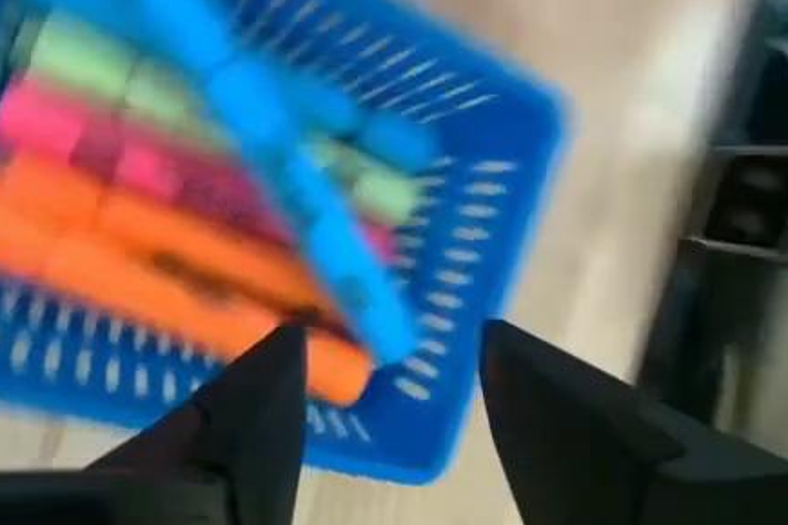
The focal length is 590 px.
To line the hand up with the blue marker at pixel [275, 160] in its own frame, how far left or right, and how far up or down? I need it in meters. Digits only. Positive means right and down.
-0.025, -0.023

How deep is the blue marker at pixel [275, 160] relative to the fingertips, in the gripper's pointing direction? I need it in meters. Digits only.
0.051

